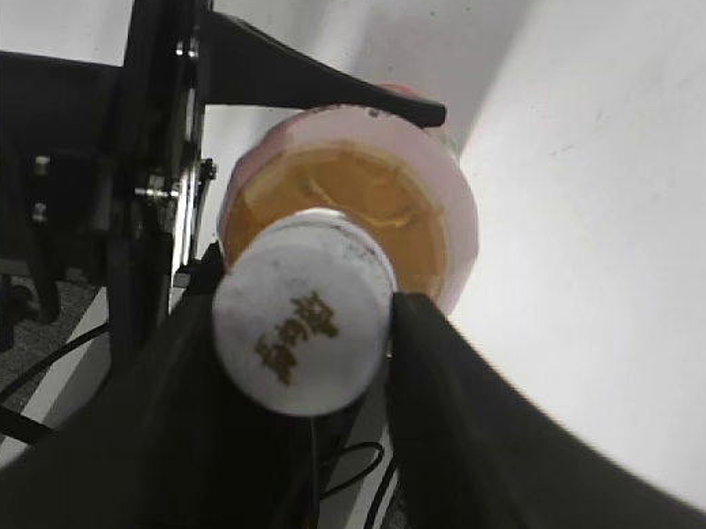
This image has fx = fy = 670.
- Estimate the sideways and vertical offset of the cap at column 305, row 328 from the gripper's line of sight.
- Left by 0 mm / up by 13 mm.
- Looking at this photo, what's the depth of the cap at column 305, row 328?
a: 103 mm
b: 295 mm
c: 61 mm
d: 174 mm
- a
